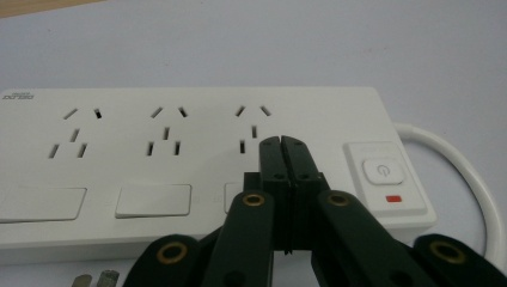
> Which direction would be a mistaken instruction for sliding from the power strip over to the red indicator in this image, right or left?
Left.
> Trimming a strip off just one side edge, which side, left or right, would you crop to cut out the power strip but keep the power button at column 383, row 170?
Left.
